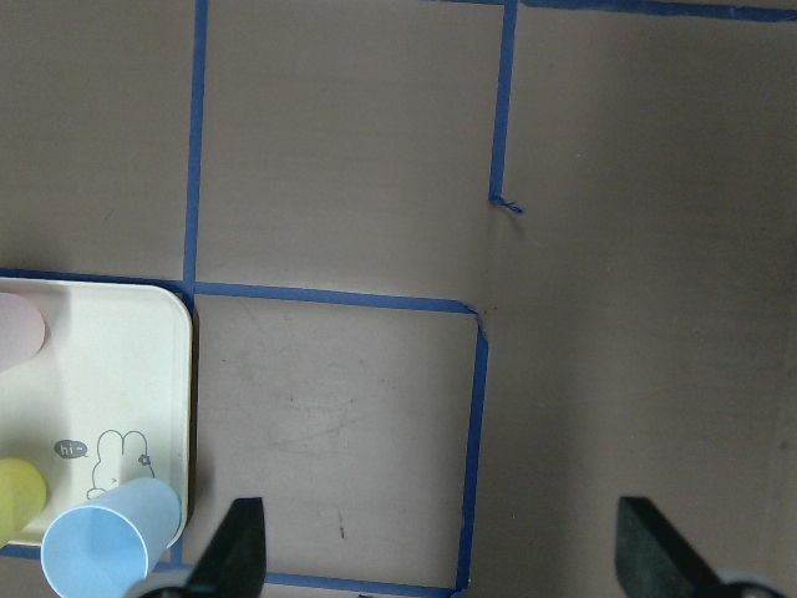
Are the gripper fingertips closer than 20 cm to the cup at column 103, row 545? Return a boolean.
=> False
